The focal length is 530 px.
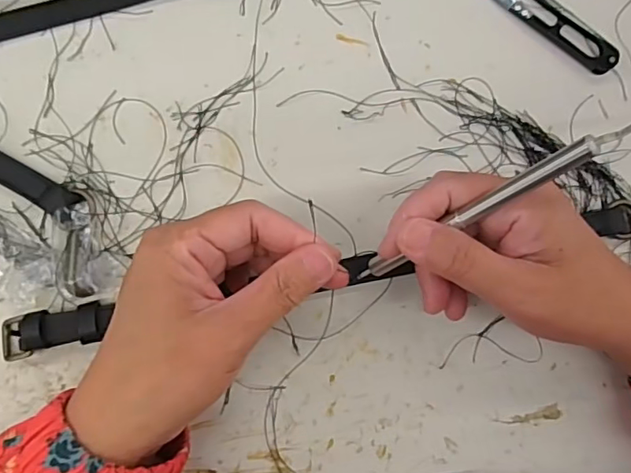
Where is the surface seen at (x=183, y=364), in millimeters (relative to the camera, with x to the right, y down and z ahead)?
(-51, 50, 210)

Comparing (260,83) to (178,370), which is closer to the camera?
(178,370)

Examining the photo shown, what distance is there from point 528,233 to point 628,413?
0.493ft

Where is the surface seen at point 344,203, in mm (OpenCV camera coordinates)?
(17, -19, 302)

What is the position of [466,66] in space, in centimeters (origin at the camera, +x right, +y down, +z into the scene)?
(9.0, -10.1, 30.6)

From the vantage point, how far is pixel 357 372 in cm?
29.4

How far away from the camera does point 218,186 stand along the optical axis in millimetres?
299

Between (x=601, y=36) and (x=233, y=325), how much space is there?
0.271m

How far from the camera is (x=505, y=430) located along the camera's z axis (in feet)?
0.963

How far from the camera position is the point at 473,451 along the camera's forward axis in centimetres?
29.2

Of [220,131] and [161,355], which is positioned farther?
[220,131]

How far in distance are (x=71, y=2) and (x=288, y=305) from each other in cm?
21.8

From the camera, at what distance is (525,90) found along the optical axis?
0.303 m

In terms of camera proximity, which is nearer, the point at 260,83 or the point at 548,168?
the point at 548,168

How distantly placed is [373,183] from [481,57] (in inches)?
3.95

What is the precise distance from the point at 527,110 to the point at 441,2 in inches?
3.24

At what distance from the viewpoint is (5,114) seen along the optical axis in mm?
297

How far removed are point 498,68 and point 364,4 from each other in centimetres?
8.8

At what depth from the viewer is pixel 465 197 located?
233 millimetres

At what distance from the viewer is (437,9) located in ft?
1.010

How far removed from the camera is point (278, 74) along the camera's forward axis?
303mm
